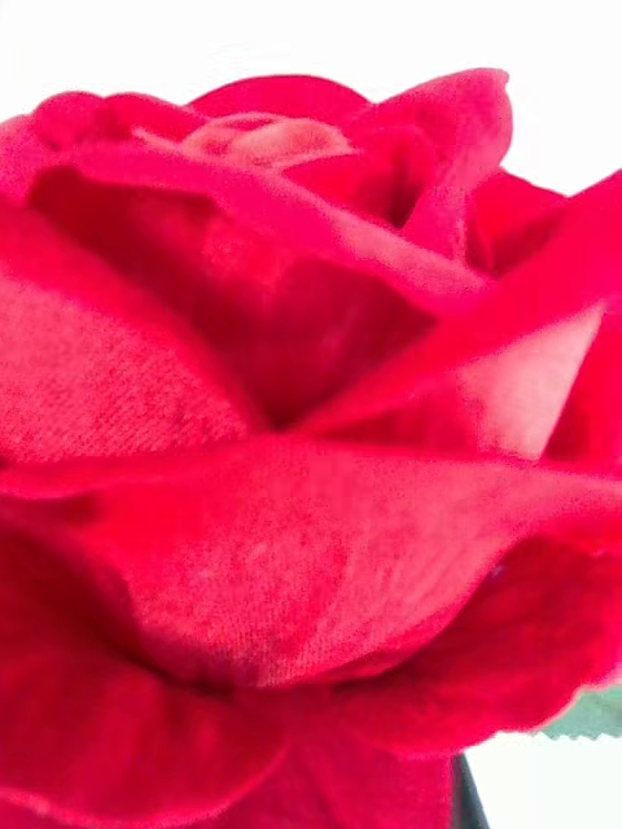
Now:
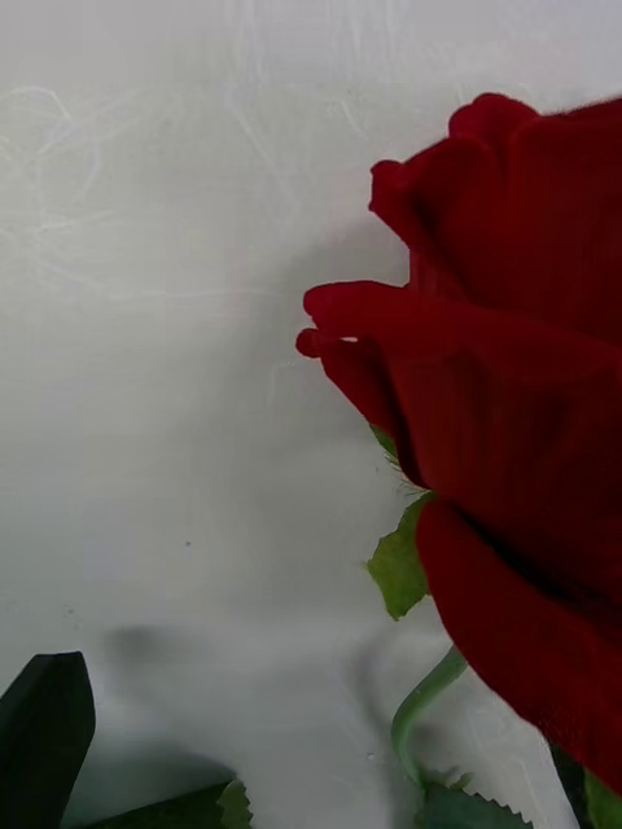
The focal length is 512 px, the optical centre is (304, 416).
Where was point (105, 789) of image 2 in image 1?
out of view
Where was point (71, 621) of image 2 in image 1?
out of view
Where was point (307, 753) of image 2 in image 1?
out of view
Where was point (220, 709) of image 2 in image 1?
out of view
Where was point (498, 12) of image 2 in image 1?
out of view
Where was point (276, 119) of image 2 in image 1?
out of view
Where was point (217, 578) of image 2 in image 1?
out of view
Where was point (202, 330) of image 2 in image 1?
out of view
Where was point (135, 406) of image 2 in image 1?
out of view
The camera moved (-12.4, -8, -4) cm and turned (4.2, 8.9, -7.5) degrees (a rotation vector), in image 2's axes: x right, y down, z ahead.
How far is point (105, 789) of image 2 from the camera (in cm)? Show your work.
Same point in image 1: out of view, so can't triangulate
Estimated depth ≈ 12.3 cm
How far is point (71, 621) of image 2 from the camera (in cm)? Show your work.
Same point in image 1: out of view, so can't triangulate
Estimated depth ≈ 11.2 cm
